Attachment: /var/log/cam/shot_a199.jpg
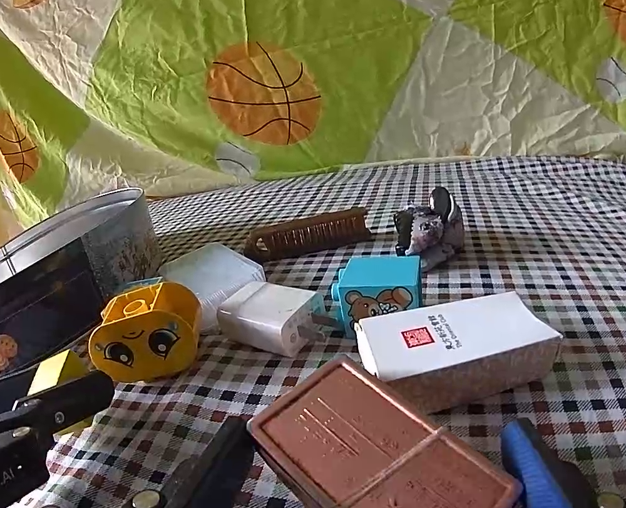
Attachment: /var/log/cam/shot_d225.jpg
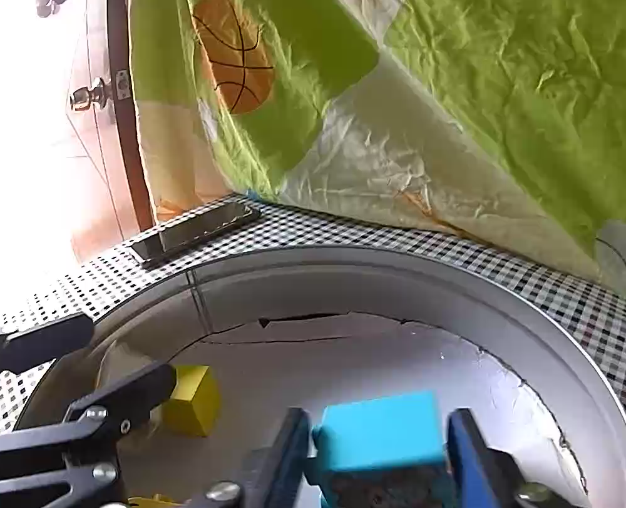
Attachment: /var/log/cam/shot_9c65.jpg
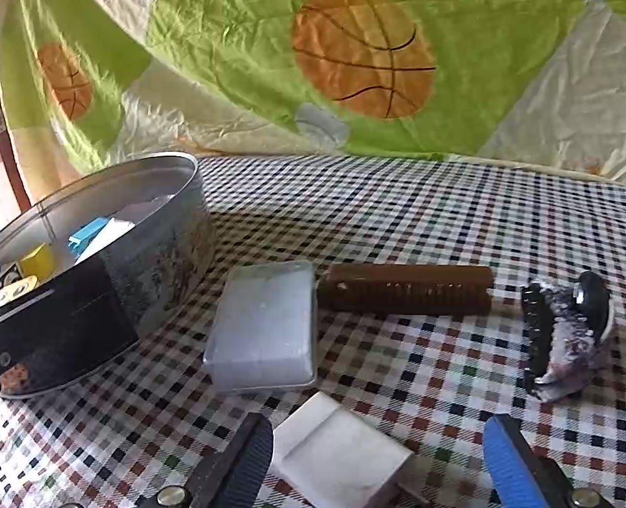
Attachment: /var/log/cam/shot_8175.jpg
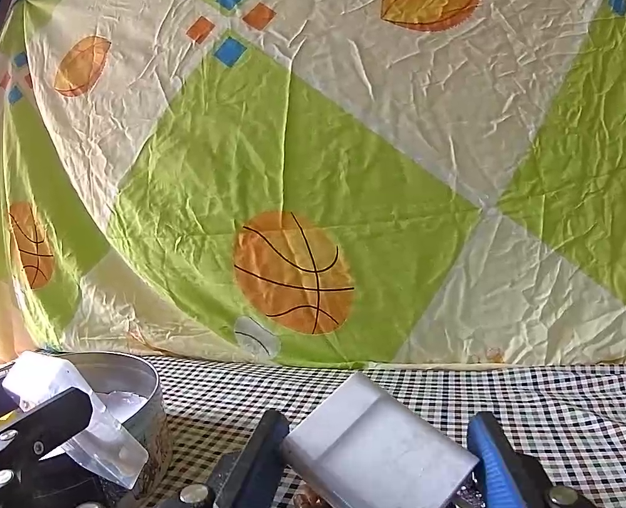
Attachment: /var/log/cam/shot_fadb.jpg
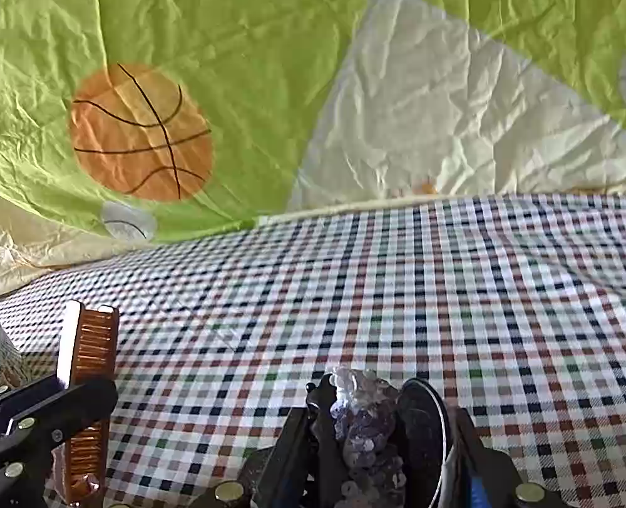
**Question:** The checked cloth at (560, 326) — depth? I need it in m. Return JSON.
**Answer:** {"result_m": 0.189}

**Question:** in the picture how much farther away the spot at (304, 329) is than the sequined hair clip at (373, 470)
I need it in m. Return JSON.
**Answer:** {"result_m": 0.151}

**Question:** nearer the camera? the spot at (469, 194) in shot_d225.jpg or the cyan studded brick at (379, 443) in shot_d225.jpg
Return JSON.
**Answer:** {"result": "cyan studded brick at (379, 443) in shot_d225.jpg"}

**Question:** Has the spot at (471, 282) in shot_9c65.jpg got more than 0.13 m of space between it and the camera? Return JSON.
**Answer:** {"result": true}

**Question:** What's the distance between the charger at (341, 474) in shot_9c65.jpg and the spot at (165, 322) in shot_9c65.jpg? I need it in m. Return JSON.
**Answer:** {"result_m": 0.167}

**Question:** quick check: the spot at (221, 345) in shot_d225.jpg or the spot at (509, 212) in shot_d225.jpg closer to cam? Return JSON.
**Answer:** {"result": "spot at (221, 345) in shot_d225.jpg"}

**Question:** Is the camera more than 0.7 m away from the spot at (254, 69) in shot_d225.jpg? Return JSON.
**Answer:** {"result": false}

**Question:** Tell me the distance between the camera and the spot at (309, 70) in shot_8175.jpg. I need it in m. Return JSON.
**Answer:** {"result_m": 0.453}

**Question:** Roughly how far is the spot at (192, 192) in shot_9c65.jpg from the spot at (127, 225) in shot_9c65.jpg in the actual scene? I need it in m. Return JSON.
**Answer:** {"result_m": 0.053}

